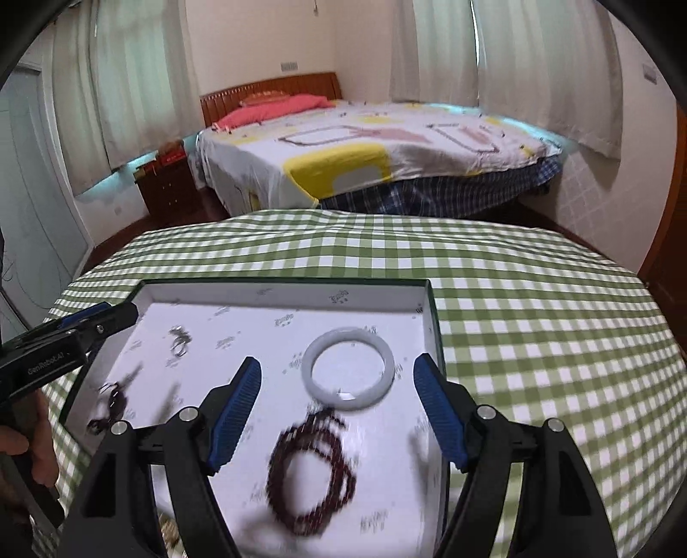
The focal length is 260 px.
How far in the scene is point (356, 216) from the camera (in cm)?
42.1

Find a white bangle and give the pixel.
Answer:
(348, 373)

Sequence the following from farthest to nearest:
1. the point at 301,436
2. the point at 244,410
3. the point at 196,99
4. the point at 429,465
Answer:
the point at 196,99 → the point at 301,436 → the point at 429,465 → the point at 244,410

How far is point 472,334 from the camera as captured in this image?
8.10 inches

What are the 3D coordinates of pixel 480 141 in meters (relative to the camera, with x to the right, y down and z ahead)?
(0.503, -0.534, 0.701)

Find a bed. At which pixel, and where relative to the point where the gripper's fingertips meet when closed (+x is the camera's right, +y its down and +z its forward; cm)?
(365, 159), offset (5.5, -29.7, 32.8)

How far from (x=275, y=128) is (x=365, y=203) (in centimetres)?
75.1

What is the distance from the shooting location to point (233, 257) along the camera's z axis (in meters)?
0.331

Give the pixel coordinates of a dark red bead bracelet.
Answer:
(311, 472)

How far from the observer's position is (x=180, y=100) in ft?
4.708

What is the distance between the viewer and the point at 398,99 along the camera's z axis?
156.7cm

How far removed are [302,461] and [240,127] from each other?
1.899 m

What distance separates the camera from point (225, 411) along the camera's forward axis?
0.076 m

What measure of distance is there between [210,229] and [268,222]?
0.105m

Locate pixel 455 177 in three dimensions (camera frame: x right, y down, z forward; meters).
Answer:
(0.318, -0.312, 0.596)

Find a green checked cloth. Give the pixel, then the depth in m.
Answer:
(536, 322), 0.202 m

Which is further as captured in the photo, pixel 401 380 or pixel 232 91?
pixel 232 91

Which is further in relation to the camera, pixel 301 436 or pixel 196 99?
pixel 196 99

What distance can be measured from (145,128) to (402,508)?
256.2 cm

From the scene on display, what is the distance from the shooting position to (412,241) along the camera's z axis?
299mm

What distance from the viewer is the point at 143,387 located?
7.61 inches

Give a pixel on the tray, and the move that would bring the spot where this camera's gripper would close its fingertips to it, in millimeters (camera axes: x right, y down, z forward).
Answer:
(279, 283), offset (-53, -47, 106)
